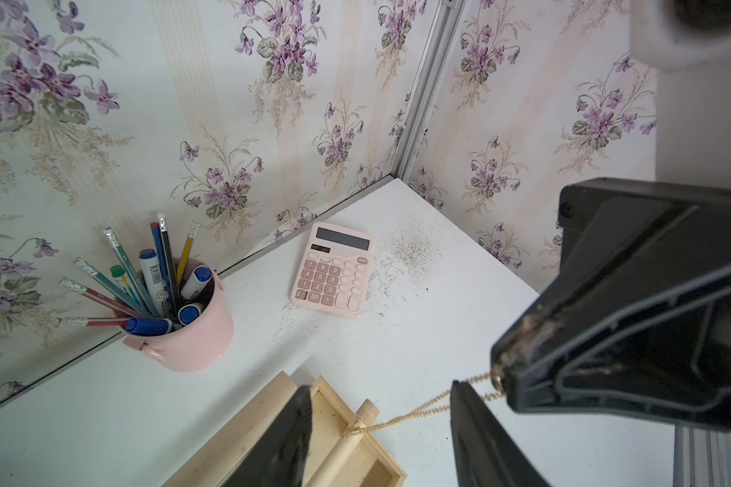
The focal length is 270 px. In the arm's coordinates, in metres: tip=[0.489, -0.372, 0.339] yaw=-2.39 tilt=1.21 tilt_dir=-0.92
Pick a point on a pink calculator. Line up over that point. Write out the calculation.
Pink calculator: pixel (332, 275)
Where the gripper would land: (333, 456)
Offset right in the image ≈ -0.020 m
Offset up in the image ≈ 0.246 m
Image right, in the arm's axes = (cos(yaw), sin(yaw)) = (cos(-2.39), sin(-2.39)) = (-0.731, -0.683)
Image up, in the arm's axes = (-sin(yaw), cos(yaw)) = (0.683, -0.731)
Move = offset right * image right + offset up * image up = -0.020 * (-0.731, -0.683) + 0.246 * (0.683, -0.731) = (0.183, -0.166) m
Target = tip + move = (0.489, -0.372) + (0.183, -0.166) = (0.672, -0.538) m
Length of the move = sqrt(0.183^2 + (-0.166)^2) = 0.247 m
Lined up already (within 0.02 m)? 0.247 >= 0.02, so no
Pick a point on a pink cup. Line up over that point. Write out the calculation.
Pink cup: pixel (185, 350)
Where the gripper would land: (333, 456)
Offset right in the image ≈ -0.169 m
Offset up in the image ≈ 0.094 m
Image right, in the arm's axes = (cos(yaw), sin(yaw)) = (cos(-2.39), sin(-2.39)) = (-0.731, -0.683)
Image up, in the arm's axes = (-sin(yaw), cos(yaw)) = (0.683, -0.731)
Move = offset right * image right + offset up * image up = -0.169 * (-0.731, -0.683) + 0.094 * (0.683, -0.731) = (0.188, 0.047) m
Target = tip + move = (0.489, -0.372) + (0.188, 0.047) = (0.677, -0.325) m
Length of the move = sqrt(0.188^2 + 0.047^2) = 0.194 m
Lined up already (within 0.02 m)? 0.194 >= 0.02, so no
